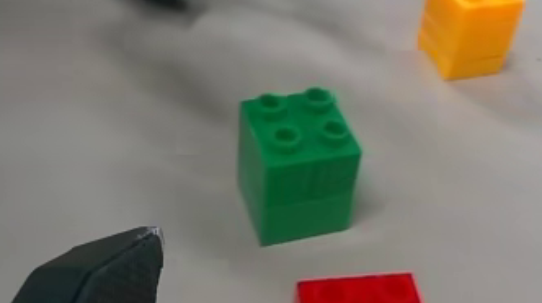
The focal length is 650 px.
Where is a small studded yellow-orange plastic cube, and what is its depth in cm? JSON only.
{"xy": [472, 10], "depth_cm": 26.5}
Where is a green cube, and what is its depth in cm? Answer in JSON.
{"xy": [297, 147], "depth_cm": 19.0}
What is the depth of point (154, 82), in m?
0.255
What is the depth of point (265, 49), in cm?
28.2
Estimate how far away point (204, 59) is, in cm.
27.0
